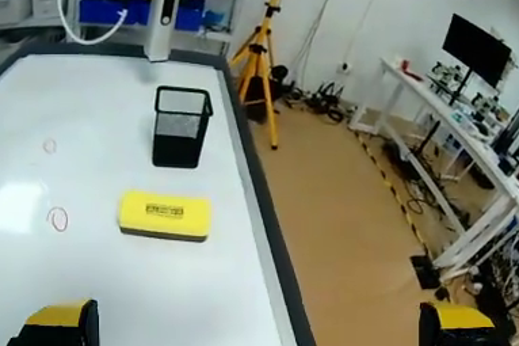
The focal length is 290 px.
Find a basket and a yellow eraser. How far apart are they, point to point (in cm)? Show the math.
Basket: at (187, 114), depth ≈ 36.2 cm
Yellow eraser: at (148, 215), depth ≈ 31.3 cm
Offset in the image plane ≈ 13.1 cm
Depth offset = 36.2 - 31.3 = 4.9 cm
Straight-line distance = sqrt(offset in the image plane^2 + depth offset^2) = sqrt(13.1^2 + 4.9^2) = 14.0 cm
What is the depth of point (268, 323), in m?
0.288
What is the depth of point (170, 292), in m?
0.281
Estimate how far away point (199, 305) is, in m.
0.282
